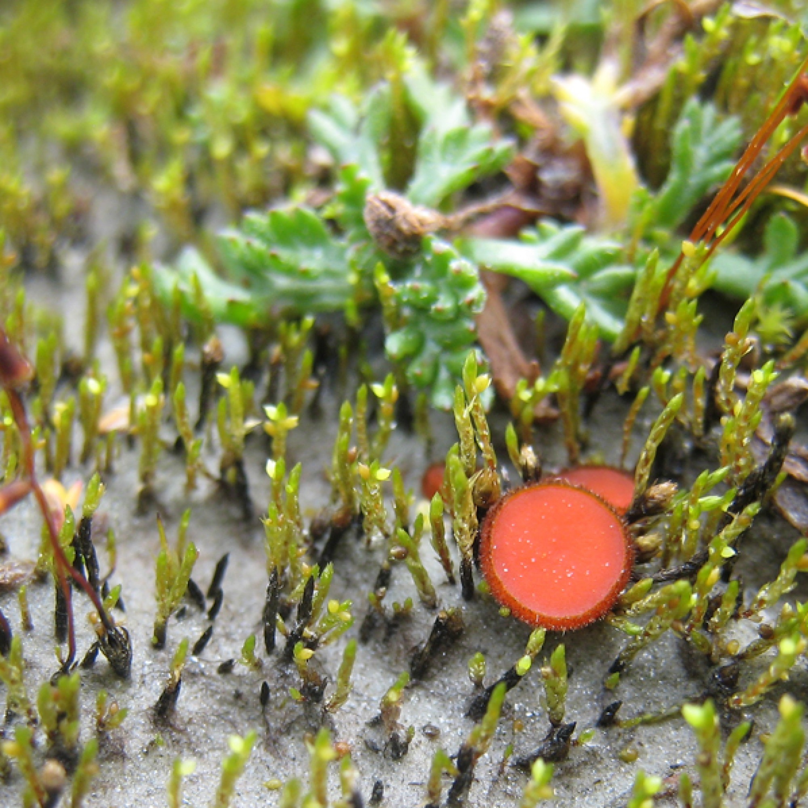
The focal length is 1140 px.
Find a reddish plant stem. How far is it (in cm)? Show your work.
Pixel: (51, 527)
Opposite edges: (8, 387), (71, 663)
Size in the image = sqrt((71 - 8)^2 + (663 - 387)^2) = 283 px
Actual size: about 1.1 cm
Distance from the camera = focal length * actual size / size in the image = 1140 * 1.1 / 283 = 4.4 cm
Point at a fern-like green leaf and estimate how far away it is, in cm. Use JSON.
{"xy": [435, 319], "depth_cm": 5.6}
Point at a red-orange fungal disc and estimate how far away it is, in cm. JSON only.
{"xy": [556, 554], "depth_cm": 4.9}
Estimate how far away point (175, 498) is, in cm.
5.7
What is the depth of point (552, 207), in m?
0.063
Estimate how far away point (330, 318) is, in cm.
6.3
